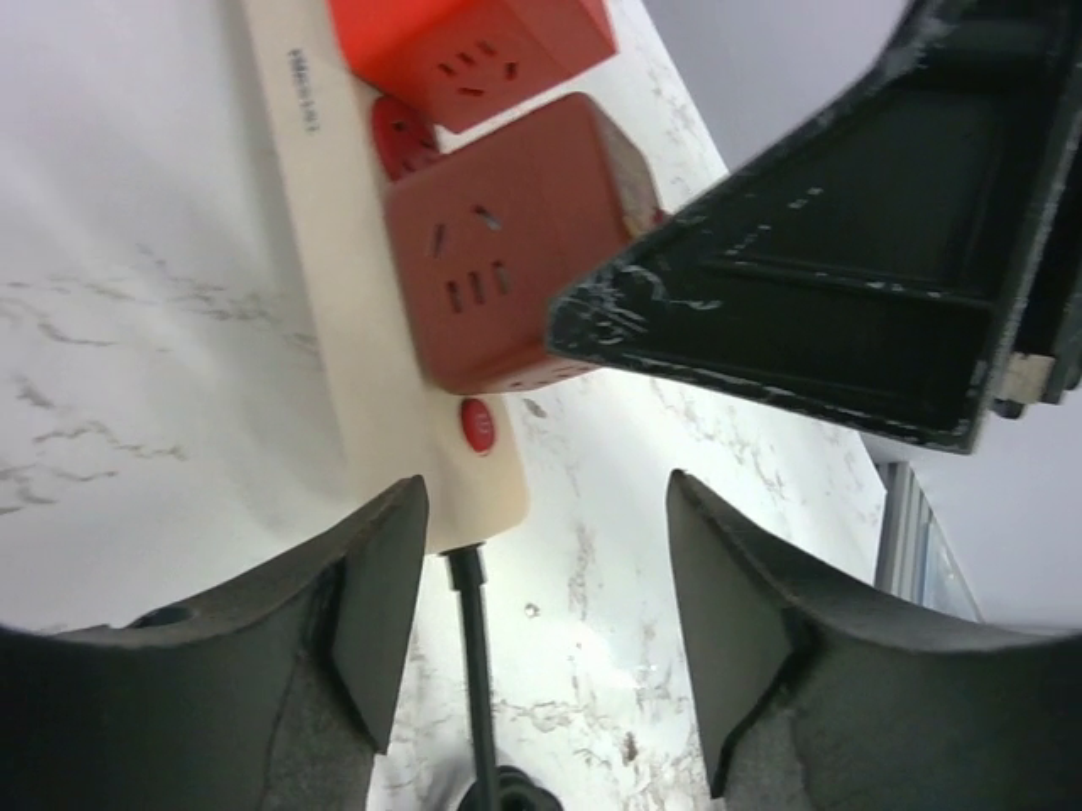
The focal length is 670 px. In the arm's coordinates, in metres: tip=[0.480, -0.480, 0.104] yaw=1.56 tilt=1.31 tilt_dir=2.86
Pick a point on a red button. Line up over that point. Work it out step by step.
Red button: pixel (479, 426)
Going straight down, the gripper lands at: (460, 506)
Gap right in the image ≈ 0.005 m
Gap up in the image ≈ 0.023 m
Image right, in the arm's axes = (cos(yaw), sin(yaw)) = (cos(1.56), sin(1.56)) = (0.011, 1.000)
Image up, in the arm's axes = (-sin(yaw), cos(yaw)) = (-1.000, 0.011)
Move = gap right × image right + gap up × image up = 0.005 × (0.011, 1.000) + 0.023 × (-1.000, 0.011) = (-0.023, 0.005) m
New position = tip + move = (0.480, -0.480) + (-0.023, 0.005) = (0.457, -0.475) m
Length of the move = √((-0.023)² + 0.005²) = 0.024 m
Already lined up (within 0.02 m)? 0.024 ≥ 0.02, so no
